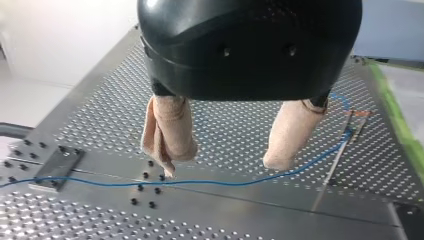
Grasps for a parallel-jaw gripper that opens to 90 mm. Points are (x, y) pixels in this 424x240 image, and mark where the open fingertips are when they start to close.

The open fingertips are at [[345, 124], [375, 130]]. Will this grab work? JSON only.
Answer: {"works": true}

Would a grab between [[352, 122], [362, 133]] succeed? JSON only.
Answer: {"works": true}

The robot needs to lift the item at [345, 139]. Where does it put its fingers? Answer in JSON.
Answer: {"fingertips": [[352, 118], [363, 137]]}

